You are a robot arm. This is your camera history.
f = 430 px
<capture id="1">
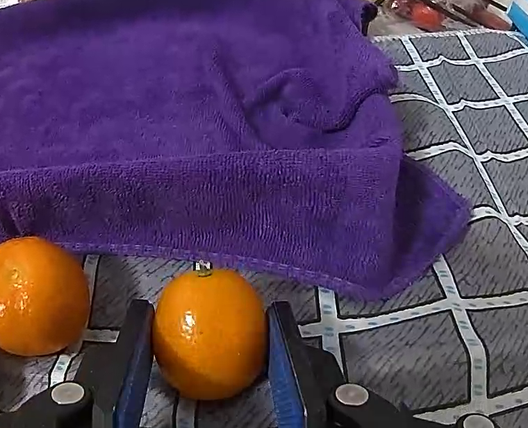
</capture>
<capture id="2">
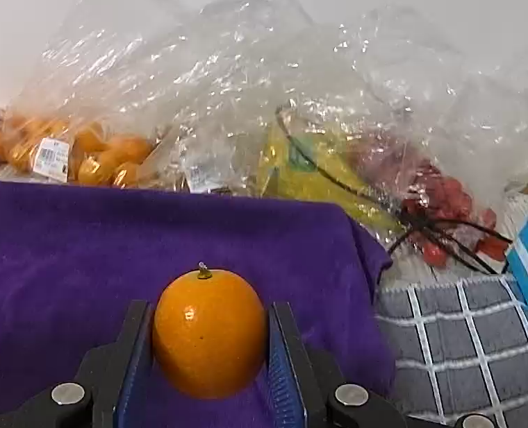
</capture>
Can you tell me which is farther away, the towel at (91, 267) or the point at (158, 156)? The point at (158, 156)
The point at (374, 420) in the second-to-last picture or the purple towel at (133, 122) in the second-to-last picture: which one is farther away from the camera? The purple towel at (133, 122) in the second-to-last picture
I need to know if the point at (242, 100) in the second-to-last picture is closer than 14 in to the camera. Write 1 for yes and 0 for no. 1
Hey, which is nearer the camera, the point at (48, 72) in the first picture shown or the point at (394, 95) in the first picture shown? The point at (394, 95) in the first picture shown
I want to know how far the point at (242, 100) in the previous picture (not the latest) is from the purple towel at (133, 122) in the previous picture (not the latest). 2.2 in
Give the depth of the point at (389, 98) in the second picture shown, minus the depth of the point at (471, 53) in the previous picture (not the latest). 2.0 in
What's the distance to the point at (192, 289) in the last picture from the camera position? 4.3 in
